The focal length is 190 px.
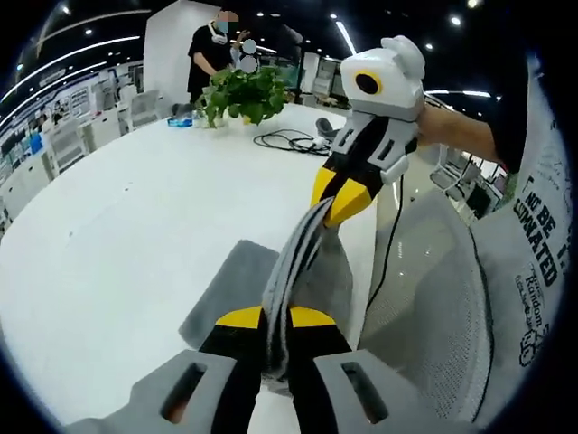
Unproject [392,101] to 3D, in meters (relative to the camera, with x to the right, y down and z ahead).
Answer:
(0.102, -0.110, 0.131)

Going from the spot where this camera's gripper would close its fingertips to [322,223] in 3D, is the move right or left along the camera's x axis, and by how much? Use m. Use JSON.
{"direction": "right", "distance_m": 0.038}

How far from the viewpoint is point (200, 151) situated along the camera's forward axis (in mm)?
567

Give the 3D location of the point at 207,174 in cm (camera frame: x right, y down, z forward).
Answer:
(-19.8, -11.8, 46.5)

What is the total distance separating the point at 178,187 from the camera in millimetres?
409

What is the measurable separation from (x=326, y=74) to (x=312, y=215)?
7.08 metres

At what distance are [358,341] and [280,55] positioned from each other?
7.654ft

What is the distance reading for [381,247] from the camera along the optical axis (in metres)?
0.36

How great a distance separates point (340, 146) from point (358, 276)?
22.5 cm

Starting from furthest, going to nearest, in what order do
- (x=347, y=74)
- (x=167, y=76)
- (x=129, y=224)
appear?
(x=167, y=76) → (x=129, y=224) → (x=347, y=74)

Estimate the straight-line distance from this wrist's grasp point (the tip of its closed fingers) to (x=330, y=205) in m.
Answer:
0.09

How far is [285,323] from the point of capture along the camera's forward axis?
0.10 metres

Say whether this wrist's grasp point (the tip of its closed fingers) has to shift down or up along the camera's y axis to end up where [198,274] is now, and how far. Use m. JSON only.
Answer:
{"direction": "down", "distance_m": 0.032}

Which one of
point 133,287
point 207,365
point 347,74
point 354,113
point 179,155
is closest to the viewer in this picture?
point 207,365

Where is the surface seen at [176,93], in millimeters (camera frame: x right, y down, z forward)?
(-1544, -1835, 2011)

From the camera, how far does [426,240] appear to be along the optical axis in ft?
0.90

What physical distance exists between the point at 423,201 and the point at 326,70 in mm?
6926

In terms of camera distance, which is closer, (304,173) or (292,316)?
(292,316)

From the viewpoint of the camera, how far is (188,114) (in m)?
0.73

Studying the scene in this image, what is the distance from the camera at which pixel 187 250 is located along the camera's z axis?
0.953 feet

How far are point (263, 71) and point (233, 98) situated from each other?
162 millimetres

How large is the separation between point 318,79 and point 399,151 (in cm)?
704.4

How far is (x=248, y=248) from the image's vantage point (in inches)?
11.78

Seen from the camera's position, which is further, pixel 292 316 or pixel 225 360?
pixel 292 316

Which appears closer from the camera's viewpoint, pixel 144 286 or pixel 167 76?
pixel 144 286

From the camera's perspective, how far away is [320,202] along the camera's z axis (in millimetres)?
174

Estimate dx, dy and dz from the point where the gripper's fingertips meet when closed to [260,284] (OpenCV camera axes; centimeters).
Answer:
(-2.9, 4.1, 13.7)
